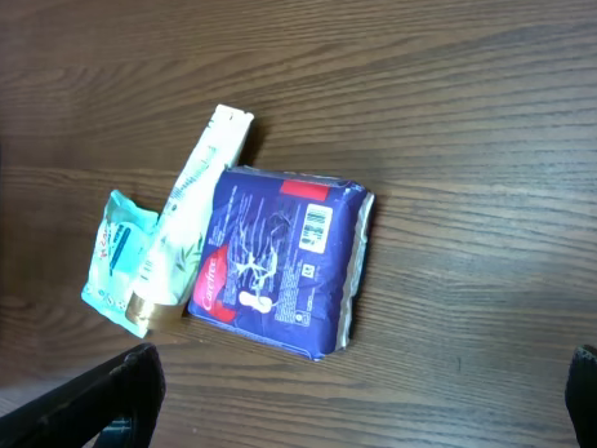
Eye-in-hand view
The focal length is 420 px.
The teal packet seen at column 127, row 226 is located 38.6 cm from the end effector's fingertips.
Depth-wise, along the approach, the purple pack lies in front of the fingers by 19.3 cm.
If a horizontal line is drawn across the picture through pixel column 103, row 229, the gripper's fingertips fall below it.
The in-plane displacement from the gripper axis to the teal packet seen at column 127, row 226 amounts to 23.1 cm to the left and 10.8 cm down.
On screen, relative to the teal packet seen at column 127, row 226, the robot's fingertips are lower.
